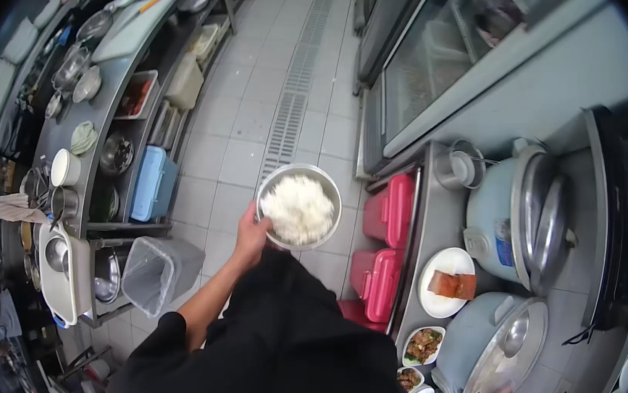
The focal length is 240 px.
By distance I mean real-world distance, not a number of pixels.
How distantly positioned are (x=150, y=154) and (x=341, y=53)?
1518mm

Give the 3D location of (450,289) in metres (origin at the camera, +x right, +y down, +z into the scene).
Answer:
(0.426, 0.281, 0.604)

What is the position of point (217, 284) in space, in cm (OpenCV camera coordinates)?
(-17.0, 15.4, 37.1)

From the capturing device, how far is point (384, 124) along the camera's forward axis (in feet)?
3.408

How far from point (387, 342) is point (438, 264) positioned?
0.517 metres

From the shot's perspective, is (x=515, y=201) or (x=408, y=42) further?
(x=408, y=42)

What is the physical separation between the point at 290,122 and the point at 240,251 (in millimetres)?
1266

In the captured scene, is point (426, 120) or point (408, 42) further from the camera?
point (408, 42)

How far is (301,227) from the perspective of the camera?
1.569 feet

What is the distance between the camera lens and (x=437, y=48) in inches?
25.45

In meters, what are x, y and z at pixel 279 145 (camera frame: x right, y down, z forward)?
(-0.218, -0.329, 1.491)

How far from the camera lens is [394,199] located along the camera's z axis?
3.058ft

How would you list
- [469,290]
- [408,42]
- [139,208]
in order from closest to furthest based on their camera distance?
[469,290]
[408,42]
[139,208]

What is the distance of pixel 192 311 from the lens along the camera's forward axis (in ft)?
1.105

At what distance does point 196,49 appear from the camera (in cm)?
116.8

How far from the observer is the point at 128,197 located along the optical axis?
2.836ft

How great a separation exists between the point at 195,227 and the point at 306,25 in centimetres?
182.0

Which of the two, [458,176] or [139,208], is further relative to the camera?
[139,208]

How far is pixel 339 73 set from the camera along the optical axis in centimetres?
158.6

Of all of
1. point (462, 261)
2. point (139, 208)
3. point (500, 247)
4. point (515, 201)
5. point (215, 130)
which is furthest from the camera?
point (215, 130)

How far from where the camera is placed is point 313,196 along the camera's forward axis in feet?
1.565

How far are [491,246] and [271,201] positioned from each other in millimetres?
614

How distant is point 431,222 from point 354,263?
817mm
